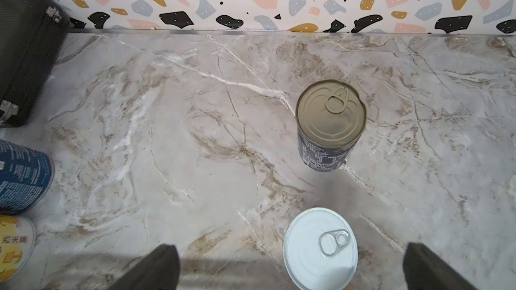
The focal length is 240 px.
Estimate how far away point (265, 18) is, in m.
0.44
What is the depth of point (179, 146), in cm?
35.4
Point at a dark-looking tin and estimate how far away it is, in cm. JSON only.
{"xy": [332, 110], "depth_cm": 25.0}
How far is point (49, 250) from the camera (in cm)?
30.6
